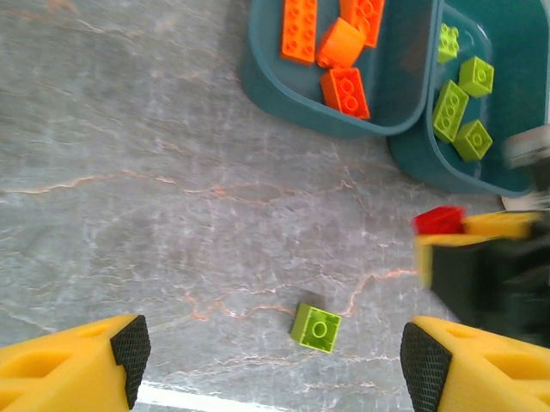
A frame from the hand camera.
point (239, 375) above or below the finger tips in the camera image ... below
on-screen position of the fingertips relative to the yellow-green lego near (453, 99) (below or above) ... below
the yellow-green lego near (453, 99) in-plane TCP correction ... right: 201 mm, up: 16 mm
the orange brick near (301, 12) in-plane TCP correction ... right: 23 mm, up: 99 mm
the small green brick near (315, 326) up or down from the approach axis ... down
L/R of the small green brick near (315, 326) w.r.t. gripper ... right
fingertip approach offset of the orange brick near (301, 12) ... 290 mm
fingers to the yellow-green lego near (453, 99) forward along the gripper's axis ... 330 mm
